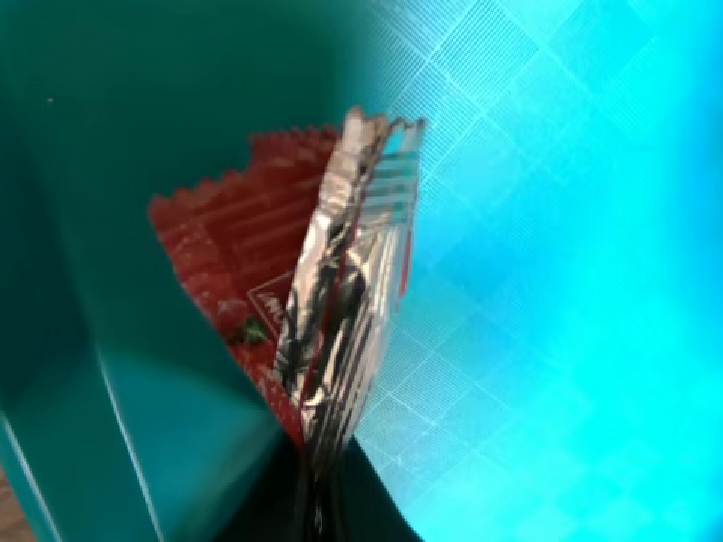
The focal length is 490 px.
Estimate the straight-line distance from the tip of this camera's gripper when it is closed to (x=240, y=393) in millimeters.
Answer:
19

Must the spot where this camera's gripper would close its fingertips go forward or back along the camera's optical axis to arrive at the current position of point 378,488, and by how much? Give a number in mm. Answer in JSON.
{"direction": "back", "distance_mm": 27}

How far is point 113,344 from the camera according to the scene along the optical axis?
0.091 m

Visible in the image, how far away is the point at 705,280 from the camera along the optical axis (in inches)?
3.95

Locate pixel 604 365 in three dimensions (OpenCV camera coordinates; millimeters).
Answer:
(51, 20, 106)

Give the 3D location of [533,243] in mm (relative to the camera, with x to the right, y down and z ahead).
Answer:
(32, -5, 93)

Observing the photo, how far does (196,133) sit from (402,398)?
2.60 inches

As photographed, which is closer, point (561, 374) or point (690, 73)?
point (690, 73)

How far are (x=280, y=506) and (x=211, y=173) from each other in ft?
0.173

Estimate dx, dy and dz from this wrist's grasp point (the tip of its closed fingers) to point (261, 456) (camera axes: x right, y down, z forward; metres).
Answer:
(-0.013, 0.007, 0.012)

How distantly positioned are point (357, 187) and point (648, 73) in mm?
52

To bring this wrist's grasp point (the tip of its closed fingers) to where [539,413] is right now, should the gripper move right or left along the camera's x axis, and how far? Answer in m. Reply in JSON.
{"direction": "right", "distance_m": 0.048}

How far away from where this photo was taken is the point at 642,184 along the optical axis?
0.298 ft

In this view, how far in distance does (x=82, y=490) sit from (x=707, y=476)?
5.58 inches

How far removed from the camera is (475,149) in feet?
0.279

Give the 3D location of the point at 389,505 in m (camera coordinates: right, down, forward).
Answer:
(0.003, 0.030, 0.063)

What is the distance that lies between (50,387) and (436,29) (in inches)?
3.58

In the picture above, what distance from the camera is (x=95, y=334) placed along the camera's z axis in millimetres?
90

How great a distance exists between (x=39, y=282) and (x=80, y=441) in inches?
1.35

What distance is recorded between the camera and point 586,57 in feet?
0.266

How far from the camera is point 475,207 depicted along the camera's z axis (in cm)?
8.9

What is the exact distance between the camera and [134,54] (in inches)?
2.86

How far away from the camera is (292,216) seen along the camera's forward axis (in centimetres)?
7.4

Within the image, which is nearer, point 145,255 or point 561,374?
point 145,255
